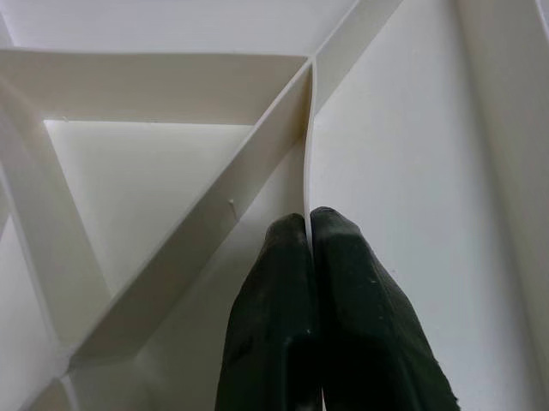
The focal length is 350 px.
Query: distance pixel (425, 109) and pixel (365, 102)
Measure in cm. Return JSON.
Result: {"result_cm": 2.4}
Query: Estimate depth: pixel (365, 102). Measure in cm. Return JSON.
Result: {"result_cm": 14.5}
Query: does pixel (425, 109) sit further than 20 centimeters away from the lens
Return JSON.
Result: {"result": false}
